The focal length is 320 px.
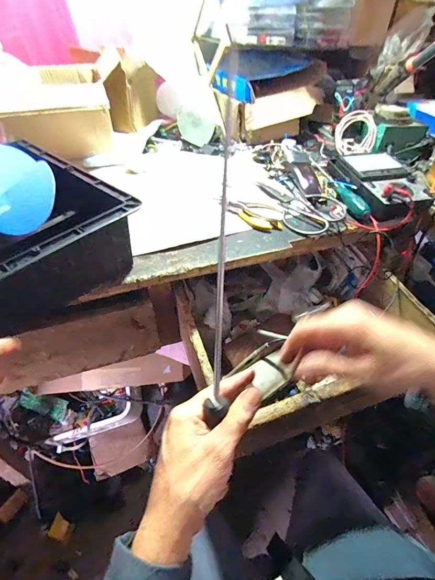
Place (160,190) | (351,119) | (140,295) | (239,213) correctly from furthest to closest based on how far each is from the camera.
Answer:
(351,119)
(160,190)
(239,213)
(140,295)

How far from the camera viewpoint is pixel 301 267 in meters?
0.629

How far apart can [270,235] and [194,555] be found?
494 millimetres

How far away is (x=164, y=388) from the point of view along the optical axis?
859 mm

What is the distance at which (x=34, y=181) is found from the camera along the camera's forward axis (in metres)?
0.399

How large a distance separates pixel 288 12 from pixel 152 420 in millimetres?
953

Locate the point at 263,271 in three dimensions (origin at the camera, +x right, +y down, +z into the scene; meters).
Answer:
(0.088, -0.036, 0.622)

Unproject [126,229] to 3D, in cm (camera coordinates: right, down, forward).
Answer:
(-12.1, -7.9, 42.7)

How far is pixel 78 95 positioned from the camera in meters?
0.617

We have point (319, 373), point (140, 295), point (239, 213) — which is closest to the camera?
point (319, 373)

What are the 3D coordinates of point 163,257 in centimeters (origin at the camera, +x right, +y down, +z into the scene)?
(-8.2, -4.9, 48.8)

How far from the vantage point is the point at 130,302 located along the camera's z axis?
507 mm

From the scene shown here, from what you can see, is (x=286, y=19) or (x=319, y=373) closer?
(x=319, y=373)

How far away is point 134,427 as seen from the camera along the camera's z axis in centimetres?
101.1

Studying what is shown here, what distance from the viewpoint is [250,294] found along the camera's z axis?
62.5 cm

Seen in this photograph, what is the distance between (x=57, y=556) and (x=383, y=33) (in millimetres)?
1513

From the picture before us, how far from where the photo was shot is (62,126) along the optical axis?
0.638 metres

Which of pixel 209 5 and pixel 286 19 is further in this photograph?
pixel 209 5

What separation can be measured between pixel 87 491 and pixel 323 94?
123.1 cm

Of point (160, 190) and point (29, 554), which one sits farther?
point (29, 554)

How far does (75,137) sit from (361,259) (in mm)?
627

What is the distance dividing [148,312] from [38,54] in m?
0.676

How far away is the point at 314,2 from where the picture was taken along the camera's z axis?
617 mm
